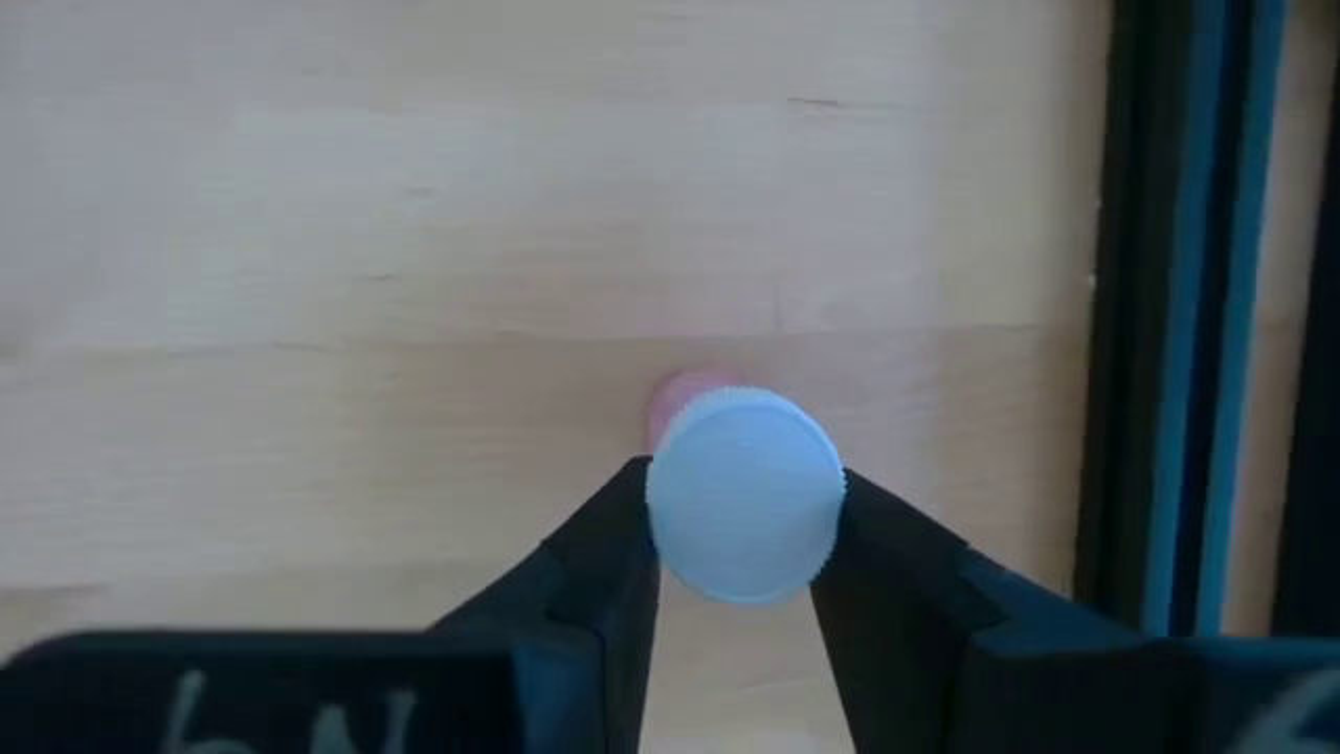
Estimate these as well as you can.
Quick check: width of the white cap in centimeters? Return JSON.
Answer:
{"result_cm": 2.5}
